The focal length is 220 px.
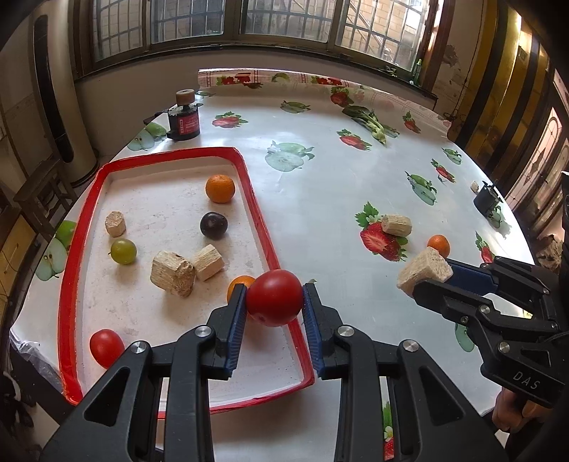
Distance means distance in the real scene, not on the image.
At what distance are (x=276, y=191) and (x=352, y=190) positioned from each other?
0.379ft

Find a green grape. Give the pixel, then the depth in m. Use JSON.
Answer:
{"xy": [123, 250], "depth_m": 0.174}

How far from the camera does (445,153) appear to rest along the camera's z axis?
506 millimetres

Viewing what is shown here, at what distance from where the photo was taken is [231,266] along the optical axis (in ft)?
0.683

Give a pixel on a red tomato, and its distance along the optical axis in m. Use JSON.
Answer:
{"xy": [274, 302], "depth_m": 0.105}

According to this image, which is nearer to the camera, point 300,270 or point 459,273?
point 459,273

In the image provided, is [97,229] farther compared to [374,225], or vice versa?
[374,225]

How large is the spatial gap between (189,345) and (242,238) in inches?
6.49

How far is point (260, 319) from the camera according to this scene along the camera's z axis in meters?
0.109

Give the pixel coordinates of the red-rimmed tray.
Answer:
(67, 284)

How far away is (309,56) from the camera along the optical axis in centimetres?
96.5

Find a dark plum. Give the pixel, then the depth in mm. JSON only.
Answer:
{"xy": [213, 225], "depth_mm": 211}

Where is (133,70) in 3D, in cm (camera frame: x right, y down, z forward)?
(-98.8, -115.1, 98.7)

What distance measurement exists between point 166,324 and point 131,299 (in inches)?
1.74

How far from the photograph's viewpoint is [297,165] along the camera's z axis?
0.328 meters

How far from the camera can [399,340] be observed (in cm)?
17.4

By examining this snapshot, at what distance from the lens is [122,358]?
5.6 centimetres

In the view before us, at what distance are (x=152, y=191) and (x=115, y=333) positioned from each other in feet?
0.616

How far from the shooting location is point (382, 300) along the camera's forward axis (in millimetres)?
202

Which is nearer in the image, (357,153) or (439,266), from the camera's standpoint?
(439,266)

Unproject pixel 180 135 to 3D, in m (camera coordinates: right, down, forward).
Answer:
(-0.168, -0.177, 0.345)
